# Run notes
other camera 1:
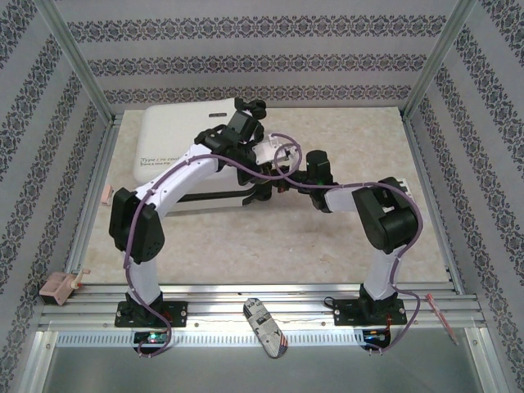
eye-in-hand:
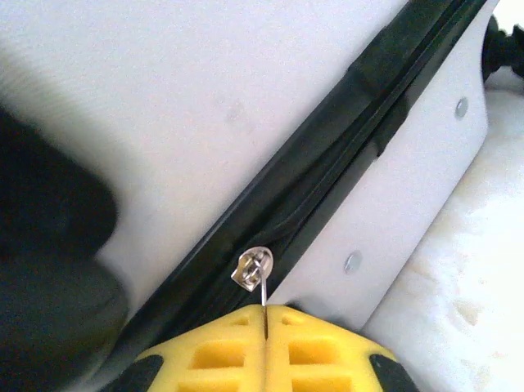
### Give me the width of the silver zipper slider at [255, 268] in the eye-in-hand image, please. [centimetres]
1.3 cm.

